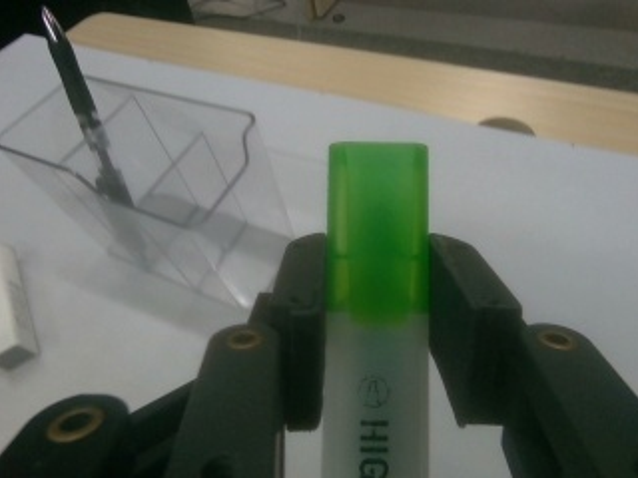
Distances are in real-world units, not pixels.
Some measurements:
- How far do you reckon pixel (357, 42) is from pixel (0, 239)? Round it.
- Around 153 cm.
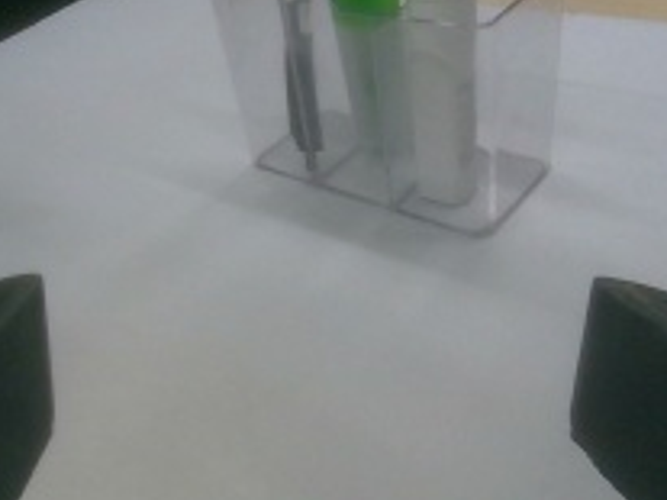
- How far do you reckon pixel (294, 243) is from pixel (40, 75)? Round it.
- Around 29 cm.
